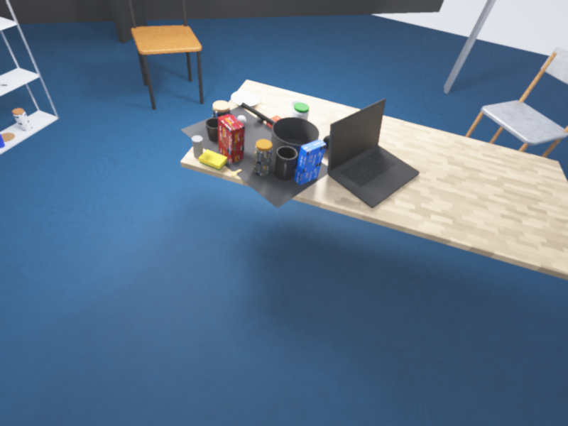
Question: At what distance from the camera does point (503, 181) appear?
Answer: about 153 cm

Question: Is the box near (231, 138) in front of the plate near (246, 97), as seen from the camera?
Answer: yep

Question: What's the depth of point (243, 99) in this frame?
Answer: about 171 cm

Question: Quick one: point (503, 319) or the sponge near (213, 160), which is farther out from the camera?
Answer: point (503, 319)

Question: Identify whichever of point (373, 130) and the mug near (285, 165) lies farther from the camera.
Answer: point (373, 130)

